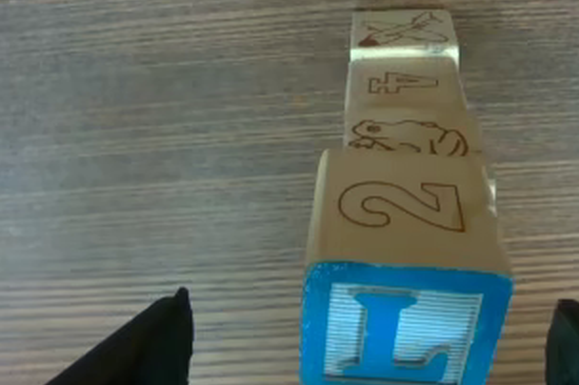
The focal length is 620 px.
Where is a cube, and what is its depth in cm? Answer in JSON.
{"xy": [406, 284], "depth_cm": 9.1}
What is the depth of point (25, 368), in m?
0.285
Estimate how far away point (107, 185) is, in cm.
23.3
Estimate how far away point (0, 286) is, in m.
0.259
